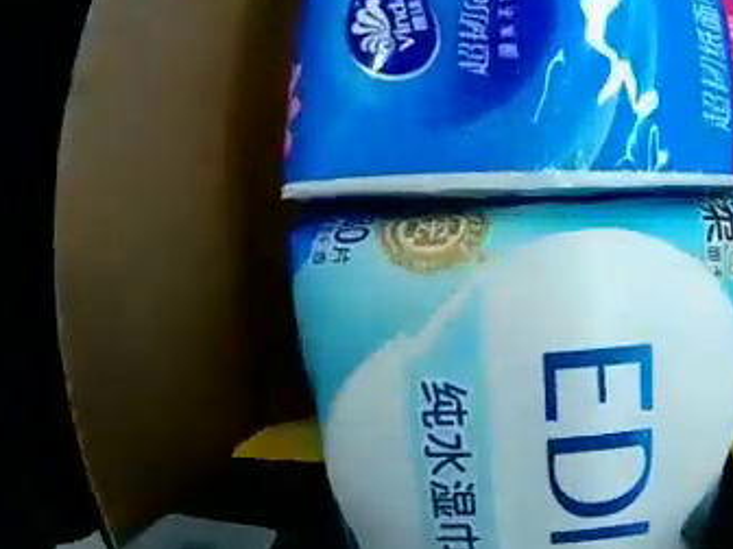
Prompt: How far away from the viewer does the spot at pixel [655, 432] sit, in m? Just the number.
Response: 0.061

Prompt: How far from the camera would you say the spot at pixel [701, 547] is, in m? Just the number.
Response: 0.059

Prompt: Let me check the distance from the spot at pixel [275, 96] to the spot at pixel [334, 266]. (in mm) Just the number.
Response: 58

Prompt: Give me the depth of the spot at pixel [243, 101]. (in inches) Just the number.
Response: 4.0

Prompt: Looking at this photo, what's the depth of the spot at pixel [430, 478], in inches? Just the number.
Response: 2.8

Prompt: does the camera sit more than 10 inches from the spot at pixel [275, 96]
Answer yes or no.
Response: No

